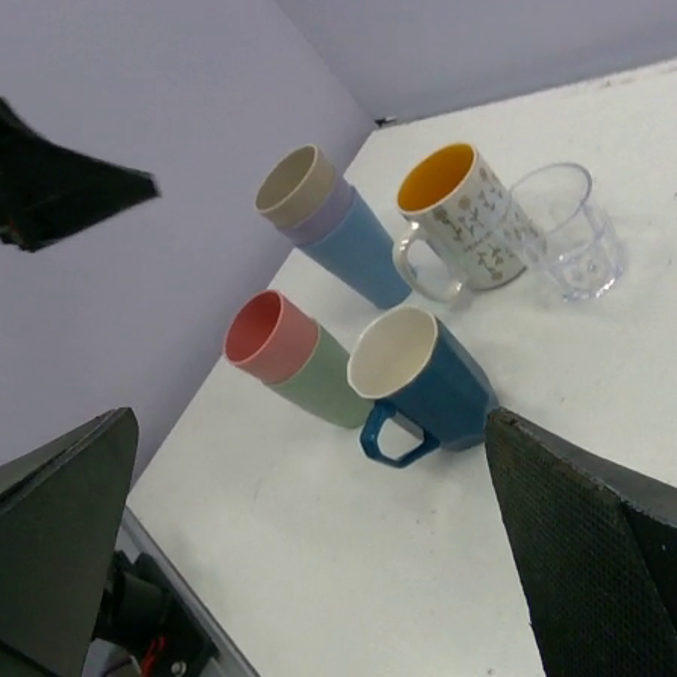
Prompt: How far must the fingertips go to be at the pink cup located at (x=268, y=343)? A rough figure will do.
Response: Approximately 36 cm.

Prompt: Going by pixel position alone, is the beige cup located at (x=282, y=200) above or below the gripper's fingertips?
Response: In the frame, the beige cup located at (x=282, y=200) is above the gripper's fingertips.

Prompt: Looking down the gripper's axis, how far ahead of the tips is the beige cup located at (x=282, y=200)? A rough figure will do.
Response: About 37 cm.

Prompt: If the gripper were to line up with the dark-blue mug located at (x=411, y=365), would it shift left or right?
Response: I'd say right.

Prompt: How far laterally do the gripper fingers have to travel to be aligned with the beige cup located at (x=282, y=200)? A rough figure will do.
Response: Roughly 3 cm to the left for the beige cup located at (x=282, y=200).

